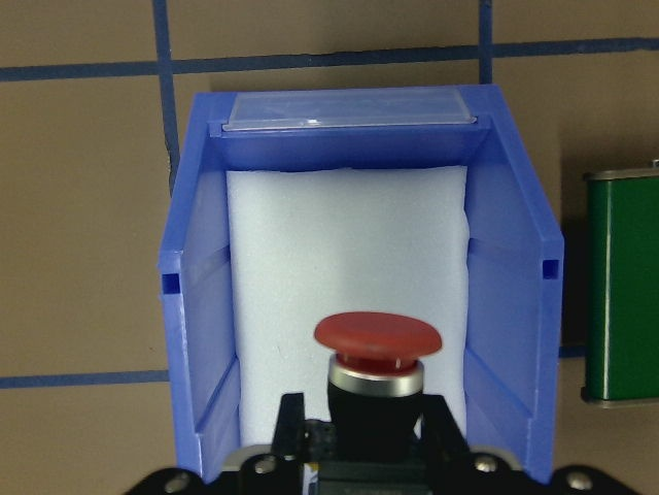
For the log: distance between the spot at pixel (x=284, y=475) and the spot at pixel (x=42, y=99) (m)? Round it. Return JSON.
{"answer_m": 0.36}
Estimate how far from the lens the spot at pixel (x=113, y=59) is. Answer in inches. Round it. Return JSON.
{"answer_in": 14}
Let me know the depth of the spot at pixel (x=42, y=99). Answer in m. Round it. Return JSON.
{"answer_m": 0.35}
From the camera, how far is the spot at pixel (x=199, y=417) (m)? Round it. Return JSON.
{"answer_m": 0.26}
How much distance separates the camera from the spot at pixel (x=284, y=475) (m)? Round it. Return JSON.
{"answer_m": 0.11}
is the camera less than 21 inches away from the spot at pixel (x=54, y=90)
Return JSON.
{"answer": true}
